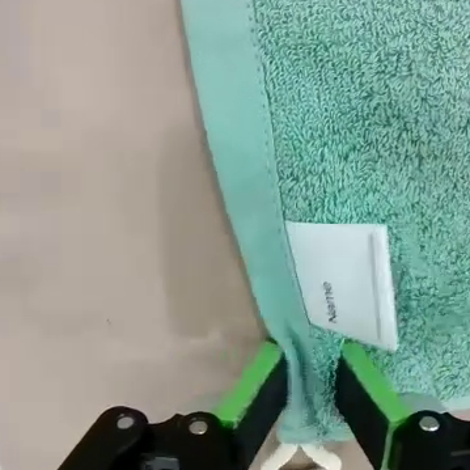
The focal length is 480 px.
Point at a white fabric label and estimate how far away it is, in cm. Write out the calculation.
Position in the image: (342, 259)
Endpoints: (301, 290), (391, 280)
Size in the image = sqrt((391 - 301)**2 + (290 - 280)**2) = 91 px
Physical size ~ 2.6 cm
Distance = focal length * physical size / size in the image = 480 * 2.6 / 91 = 13.7 cm
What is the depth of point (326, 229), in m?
0.13
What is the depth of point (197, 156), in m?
0.13
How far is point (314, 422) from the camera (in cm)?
15.1
